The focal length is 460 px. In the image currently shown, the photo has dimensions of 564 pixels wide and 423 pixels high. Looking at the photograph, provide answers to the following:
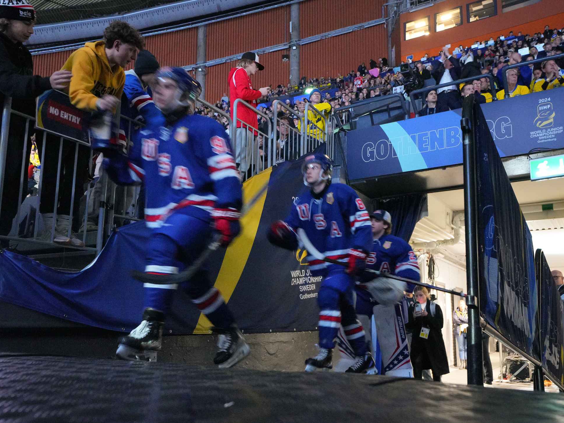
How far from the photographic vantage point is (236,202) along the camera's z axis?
7.46ft

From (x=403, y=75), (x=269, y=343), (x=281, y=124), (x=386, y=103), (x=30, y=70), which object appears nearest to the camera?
(x=30, y=70)

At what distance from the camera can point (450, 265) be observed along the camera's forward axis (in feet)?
48.1

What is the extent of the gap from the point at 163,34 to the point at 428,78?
15522 mm

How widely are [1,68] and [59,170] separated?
0.69m

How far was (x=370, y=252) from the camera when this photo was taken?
322 centimetres

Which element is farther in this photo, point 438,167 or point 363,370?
point 438,167

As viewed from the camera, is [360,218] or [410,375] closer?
[360,218]

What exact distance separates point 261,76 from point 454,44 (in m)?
8.82

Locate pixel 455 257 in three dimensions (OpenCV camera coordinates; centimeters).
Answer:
(534, 141, 1418)

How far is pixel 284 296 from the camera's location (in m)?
4.13

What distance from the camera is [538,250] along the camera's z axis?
3.53 m

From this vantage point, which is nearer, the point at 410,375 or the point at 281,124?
the point at 410,375

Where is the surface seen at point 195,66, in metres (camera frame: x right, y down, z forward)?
(-4.26, -7.14, 22.68)

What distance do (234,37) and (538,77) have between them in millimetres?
17126

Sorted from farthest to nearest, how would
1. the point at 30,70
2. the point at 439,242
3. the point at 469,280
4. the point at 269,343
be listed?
the point at 439,242 → the point at 269,343 → the point at 30,70 → the point at 469,280

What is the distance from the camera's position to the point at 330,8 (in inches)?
829

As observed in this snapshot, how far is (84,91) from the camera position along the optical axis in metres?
2.78

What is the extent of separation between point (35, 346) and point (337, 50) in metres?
20.1

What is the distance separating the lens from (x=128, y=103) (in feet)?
12.2

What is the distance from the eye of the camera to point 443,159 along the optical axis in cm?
703

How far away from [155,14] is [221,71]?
417 centimetres

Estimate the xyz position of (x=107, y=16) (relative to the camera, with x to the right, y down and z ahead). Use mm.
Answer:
(-8320, -9292, 21977)
